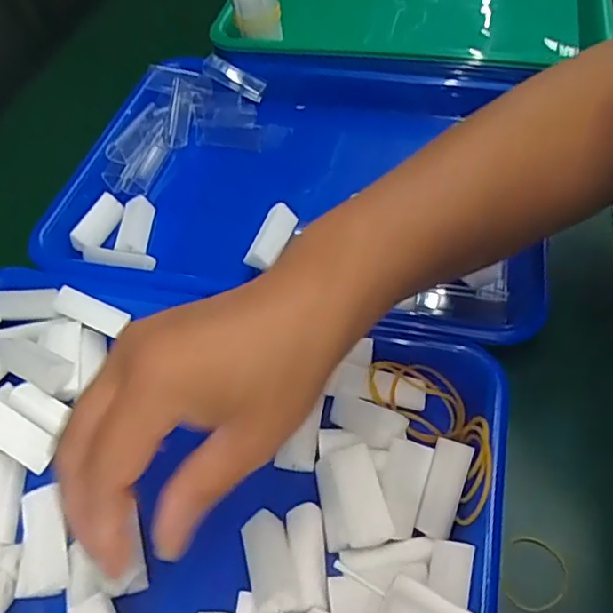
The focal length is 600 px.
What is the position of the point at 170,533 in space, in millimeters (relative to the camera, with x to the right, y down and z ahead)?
(-51, 85, 223)

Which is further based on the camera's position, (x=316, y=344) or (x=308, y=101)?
(x=308, y=101)

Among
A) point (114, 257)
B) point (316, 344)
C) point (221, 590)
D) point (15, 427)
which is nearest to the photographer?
point (316, 344)

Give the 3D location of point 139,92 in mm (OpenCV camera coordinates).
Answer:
(-137, -174, 486)

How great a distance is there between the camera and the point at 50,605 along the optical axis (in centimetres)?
28.2

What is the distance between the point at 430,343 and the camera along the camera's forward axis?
13.14 inches

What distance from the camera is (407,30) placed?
68.9 cm

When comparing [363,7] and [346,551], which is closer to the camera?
[346,551]

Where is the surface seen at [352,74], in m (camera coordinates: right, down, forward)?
(0.038, -0.191, 0.490)

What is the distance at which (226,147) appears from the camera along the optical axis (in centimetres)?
48.5

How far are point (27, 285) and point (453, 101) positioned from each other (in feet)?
1.14

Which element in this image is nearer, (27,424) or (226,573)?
(226,573)

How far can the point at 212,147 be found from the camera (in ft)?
1.59

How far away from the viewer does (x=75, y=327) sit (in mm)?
356

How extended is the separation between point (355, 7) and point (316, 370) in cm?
59.3

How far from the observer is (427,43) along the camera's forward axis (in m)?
0.69

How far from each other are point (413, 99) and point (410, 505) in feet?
1.10

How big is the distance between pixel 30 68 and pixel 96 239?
190.8cm

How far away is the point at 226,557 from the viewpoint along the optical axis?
28.4cm

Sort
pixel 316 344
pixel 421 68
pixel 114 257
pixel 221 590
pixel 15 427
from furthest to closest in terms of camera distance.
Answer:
pixel 421 68, pixel 114 257, pixel 15 427, pixel 221 590, pixel 316 344

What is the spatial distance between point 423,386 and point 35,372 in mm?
214

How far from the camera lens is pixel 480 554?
25.8 cm

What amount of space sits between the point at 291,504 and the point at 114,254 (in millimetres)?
206
